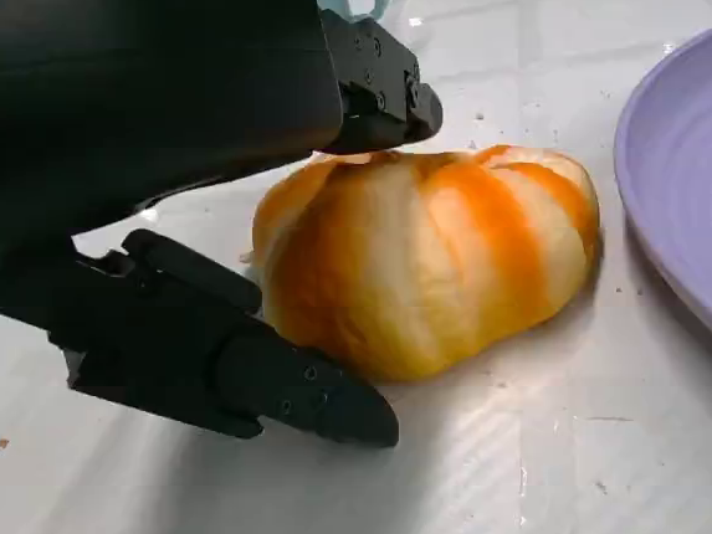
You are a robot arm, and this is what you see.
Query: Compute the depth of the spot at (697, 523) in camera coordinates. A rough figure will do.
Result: 10 cm
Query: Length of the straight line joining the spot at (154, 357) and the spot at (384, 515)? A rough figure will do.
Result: 7 cm
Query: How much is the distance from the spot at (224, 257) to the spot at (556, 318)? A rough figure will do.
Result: 13 cm
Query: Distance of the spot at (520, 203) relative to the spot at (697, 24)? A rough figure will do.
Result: 19 cm
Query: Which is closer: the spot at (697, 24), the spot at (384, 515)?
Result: the spot at (384, 515)
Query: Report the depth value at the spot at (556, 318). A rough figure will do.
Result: 15 cm
